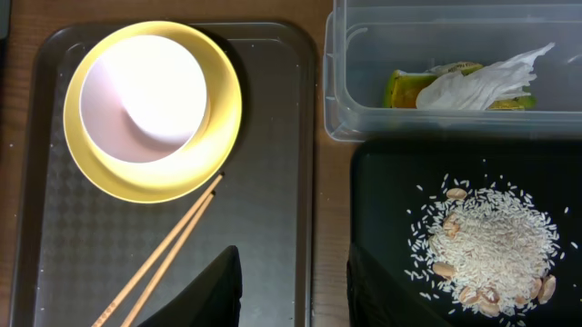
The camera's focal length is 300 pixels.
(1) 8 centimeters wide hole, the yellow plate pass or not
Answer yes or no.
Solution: no
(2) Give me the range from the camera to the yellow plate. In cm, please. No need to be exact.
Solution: roughly 31 centimeters
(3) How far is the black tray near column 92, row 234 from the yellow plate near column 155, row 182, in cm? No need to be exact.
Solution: roughly 9 centimeters
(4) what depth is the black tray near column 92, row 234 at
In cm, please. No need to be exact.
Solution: roughly 31 centimeters
